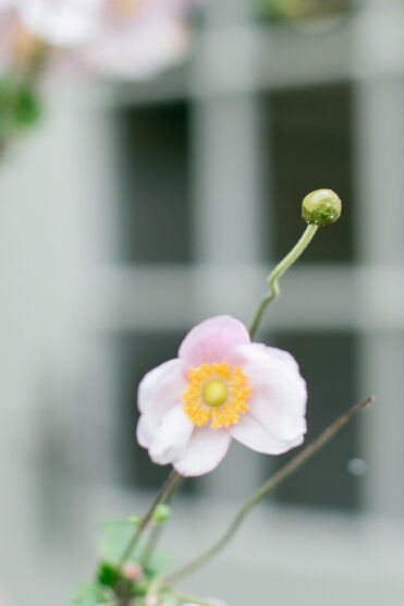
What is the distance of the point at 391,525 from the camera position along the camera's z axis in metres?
1.54

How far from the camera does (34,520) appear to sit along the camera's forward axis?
1771 millimetres

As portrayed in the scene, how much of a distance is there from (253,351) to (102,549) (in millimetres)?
76

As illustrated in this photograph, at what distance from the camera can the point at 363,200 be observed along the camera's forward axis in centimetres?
154

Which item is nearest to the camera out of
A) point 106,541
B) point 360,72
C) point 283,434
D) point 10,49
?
point 283,434

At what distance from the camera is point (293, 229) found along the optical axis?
1.65 metres

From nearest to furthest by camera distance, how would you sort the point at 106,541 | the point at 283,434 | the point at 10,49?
1. the point at 283,434
2. the point at 106,541
3. the point at 10,49

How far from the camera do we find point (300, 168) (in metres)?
1.61

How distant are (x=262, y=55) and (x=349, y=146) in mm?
212

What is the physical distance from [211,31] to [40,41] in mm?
1209

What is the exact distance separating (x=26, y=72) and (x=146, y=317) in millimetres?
1263

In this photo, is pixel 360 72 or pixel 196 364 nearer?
pixel 196 364

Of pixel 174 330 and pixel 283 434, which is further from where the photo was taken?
pixel 174 330

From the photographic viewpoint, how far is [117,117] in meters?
1.75

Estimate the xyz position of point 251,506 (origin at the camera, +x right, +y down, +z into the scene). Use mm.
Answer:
(11, 45, 227)

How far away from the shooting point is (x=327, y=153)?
5.20 ft

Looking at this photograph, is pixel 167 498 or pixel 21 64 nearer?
pixel 167 498

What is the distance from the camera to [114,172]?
1.76m

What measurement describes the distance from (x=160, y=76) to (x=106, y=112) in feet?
0.38

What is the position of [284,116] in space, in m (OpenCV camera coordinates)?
(0.13, -0.30, 1.63)

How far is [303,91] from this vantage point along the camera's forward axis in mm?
1605

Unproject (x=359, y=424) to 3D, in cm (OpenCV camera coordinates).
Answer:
(24, 18, 154)

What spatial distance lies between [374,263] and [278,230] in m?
0.18
